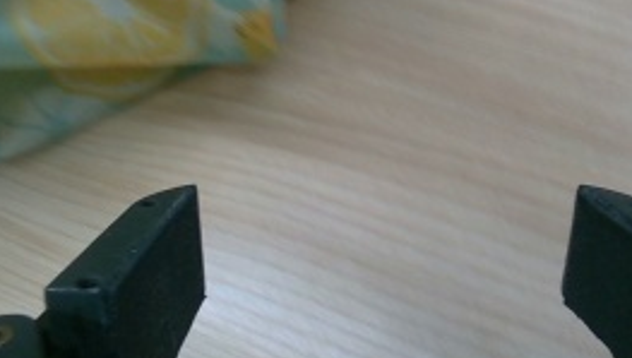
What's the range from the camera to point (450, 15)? The camera is 8.1 inches from point (450, 15).
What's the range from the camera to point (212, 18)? The camera is 7.1 inches from point (212, 18).
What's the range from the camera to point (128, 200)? The camera is 6.8 inches from point (128, 200).
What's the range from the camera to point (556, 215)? The camera is 6.1 inches from point (556, 215).
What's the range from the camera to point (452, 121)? The camera is 7.0 inches from point (452, 121).
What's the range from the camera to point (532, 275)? The camera is 5.7 inches from point (532, 275).
